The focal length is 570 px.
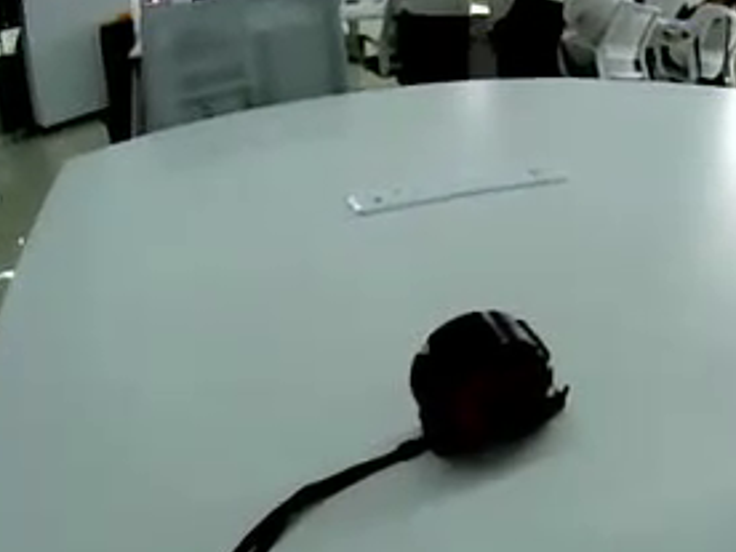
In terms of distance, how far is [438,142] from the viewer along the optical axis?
0.859 metres

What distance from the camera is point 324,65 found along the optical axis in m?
1.226

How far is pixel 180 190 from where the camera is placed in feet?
2.517

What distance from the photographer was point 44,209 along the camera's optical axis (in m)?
0.794

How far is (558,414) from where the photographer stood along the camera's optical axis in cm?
36.2

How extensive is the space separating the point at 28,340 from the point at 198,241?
0.729ft

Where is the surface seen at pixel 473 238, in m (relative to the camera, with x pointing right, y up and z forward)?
(0.109, 0.040, 0.591)

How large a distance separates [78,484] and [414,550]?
9.60 inches

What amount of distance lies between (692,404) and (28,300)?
66.9 cm

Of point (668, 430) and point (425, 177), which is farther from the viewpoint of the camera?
point (425, 177)

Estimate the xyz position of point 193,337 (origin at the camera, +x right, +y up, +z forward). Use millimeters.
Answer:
(-153, -48, 477)

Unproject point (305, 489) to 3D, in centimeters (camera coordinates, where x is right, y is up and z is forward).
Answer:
(-4.2, -12.8, 32.9)

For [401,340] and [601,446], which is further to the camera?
[401,340]

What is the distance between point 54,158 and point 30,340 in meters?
4.095

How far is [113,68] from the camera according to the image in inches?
152.99

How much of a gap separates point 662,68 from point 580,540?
12.736 feet

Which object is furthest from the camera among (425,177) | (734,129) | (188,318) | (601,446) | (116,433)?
(734,129)

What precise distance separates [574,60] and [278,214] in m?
3.067

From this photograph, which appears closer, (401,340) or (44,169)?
(401,340)

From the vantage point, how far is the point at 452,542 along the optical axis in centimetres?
29.2

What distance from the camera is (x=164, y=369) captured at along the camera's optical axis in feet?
1.455

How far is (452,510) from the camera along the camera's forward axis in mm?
311

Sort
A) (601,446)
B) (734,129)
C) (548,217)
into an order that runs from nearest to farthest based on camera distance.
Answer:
(601,446), (548,217), (734,129)
